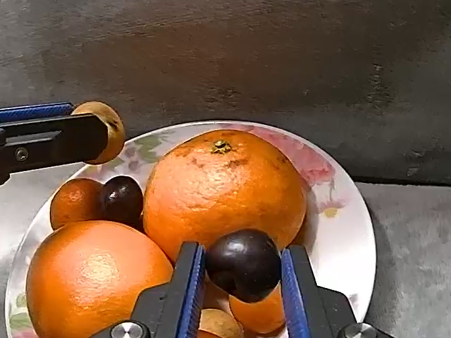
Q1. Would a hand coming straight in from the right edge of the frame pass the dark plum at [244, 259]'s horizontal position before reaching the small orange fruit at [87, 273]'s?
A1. yes

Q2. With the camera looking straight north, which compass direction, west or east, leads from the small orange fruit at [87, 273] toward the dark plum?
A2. east

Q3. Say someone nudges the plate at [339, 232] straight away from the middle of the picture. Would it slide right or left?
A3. right

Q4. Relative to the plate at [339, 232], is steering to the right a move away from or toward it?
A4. toward

